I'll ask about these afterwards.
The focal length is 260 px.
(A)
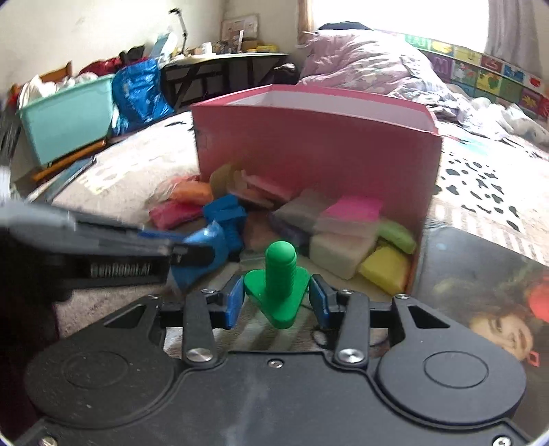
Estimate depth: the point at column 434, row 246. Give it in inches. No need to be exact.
around 7 inches
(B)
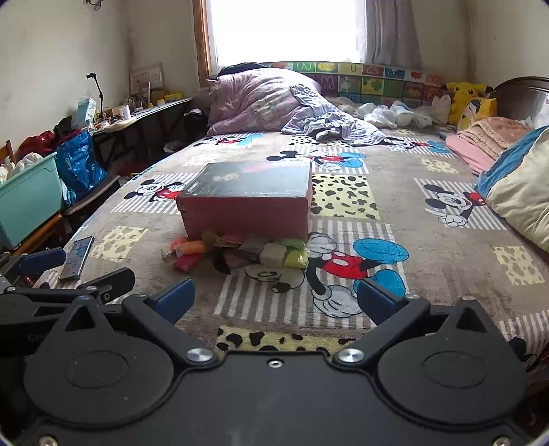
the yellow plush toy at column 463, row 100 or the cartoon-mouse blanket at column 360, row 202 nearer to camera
the cartoon-mouse blanket
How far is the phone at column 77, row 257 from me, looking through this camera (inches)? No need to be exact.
around 20 inches
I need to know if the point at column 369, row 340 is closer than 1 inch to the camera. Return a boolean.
false
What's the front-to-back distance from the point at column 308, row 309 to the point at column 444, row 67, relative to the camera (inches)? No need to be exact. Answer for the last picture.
around 40 inches
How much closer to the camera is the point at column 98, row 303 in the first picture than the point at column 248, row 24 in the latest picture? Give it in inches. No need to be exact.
56 inches
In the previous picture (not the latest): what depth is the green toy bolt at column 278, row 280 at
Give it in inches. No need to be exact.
around 5 inches
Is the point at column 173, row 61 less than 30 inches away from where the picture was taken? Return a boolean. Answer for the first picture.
false
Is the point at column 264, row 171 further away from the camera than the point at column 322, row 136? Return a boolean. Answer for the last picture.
false
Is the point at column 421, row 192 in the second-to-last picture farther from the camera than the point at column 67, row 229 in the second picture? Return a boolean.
false
